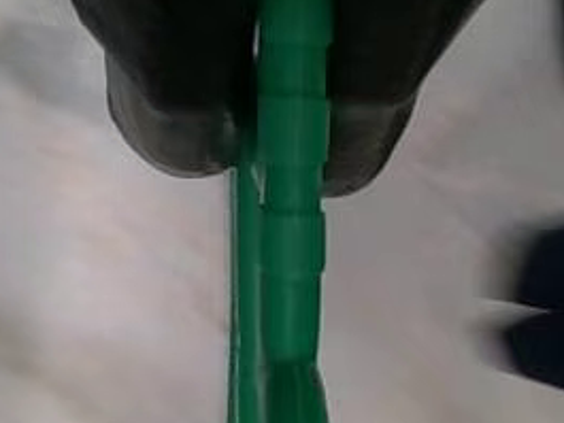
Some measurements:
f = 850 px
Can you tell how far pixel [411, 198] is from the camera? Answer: 63.9 cm
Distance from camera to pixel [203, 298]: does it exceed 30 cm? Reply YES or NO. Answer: YES
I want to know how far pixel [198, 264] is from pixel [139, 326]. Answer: 6.6 cm
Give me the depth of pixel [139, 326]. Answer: 64.1 cm
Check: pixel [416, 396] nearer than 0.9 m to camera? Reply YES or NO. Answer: YES
